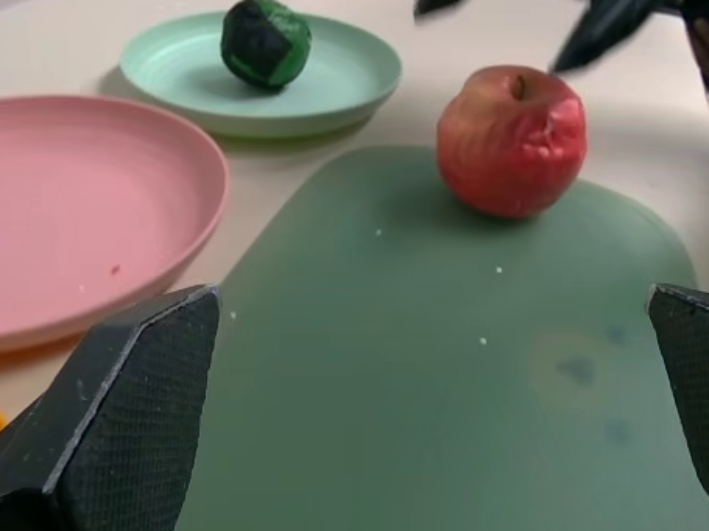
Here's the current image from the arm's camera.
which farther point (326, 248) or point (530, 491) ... Point (326, 248).
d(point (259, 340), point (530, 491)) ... 12 centimeters.
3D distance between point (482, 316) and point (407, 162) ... 13 centimeters.
